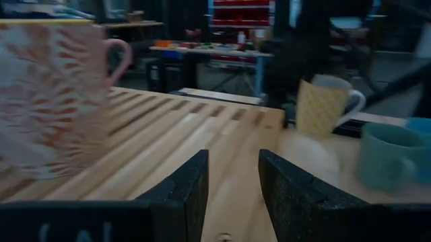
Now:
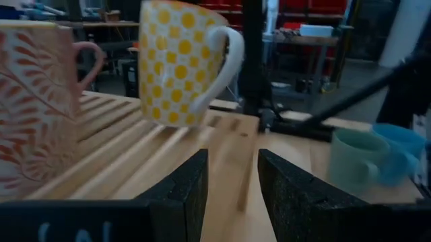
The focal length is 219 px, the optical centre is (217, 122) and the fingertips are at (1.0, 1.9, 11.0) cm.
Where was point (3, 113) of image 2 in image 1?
[47, 102]
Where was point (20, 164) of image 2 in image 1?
[60, 150]
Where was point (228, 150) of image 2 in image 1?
[252, 143]
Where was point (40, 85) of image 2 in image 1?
[78, 77]
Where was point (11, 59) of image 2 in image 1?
[54, 53]
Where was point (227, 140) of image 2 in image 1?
[252, 132]
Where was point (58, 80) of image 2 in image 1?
[93, 72]
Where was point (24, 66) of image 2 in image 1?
[65, 59]
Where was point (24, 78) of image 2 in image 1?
[64, 70]
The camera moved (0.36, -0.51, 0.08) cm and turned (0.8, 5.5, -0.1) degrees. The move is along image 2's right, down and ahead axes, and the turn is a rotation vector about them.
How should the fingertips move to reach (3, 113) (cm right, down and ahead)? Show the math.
In image 1: (47, 102)
Lens distortion: small
Without the rotation = (47, 102) rotated by (-0.8, -5.5, 0.1) degrees = (11, 103)
Parallax in y = 103 - 113 = -10 px
Pixels from centre = 103 - 122 = -19 px
Depth = (focal length × move down - pixels from centre × move ahead) / parallax = (219 × (-0.51) - (-19) × 0.08) / (-10) = (-111.69 - (-1.52)) / (-10) = -110.17 / (-10) = 11.0 cm
Right of the camera ≈ -10.9 cm
Down from the camera ≈ -0.5 cm
From the fingertips = (right, down, depth) - fingertips = (-10.9, -0.5, 11.0) - (1.0, 1.9, 11.0) = (-11.9, -2.4, 0.0) cm
Between the fingers? no
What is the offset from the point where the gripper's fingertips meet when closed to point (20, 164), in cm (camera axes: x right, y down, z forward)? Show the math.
In image 1: (60, 150)
Lens distortion: small
Without the rotation = (60, 150) rotated by (-0.8, -5.5, 0.1) degrees = (25, 155)
Parallax in y = 155 - 164 = -9 px, too small to triangulate
Depth by eye ≈ 13.7 cm
Right of the camera ≈ -12.5 cm
Down from the camera ≈ 2.7 cm
From the fingertips = (right, down, depth) - fingertips = (-12.5, 2.7, 13.7) - (1.0, 1.9, 11.0) = (-13.5, 0.8, 2.7) cm
Between the fingers? no
